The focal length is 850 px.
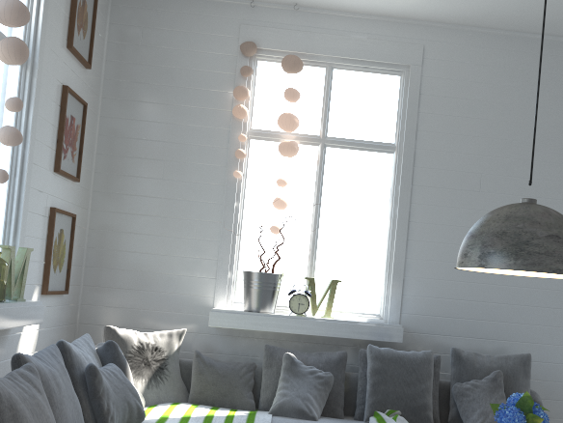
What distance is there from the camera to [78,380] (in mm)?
4781

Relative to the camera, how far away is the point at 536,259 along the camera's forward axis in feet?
11.0

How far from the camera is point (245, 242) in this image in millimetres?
6903

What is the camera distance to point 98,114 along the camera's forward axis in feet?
22.7

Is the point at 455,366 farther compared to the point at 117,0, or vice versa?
the point at 117,0

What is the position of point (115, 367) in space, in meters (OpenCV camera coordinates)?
(-0.98, 0.92, 5.12)

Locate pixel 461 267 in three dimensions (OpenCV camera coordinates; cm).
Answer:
(77, 24, 360)

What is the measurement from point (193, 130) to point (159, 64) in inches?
23.1

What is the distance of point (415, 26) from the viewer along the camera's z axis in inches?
275

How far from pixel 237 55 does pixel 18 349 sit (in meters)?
2.90

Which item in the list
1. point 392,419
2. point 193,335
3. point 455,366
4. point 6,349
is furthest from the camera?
point 193,335

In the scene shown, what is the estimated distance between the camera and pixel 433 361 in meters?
6.21

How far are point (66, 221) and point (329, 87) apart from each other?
2.33 m

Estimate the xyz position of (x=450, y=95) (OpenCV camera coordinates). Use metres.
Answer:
(1.38, -0.95, 6.92)

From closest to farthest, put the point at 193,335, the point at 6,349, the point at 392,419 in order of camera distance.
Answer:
the point at 6,349, the point at 392,419, the point at 193,335

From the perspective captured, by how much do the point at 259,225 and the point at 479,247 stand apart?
3554 millimetres

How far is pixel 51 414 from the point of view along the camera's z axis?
378 cm

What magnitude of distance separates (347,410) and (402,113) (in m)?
2.42

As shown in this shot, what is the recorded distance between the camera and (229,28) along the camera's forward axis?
6.99 m

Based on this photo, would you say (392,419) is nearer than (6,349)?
No

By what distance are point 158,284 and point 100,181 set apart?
3.04 feet

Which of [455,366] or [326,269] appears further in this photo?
[326,269]

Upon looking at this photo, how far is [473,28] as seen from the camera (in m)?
6.95
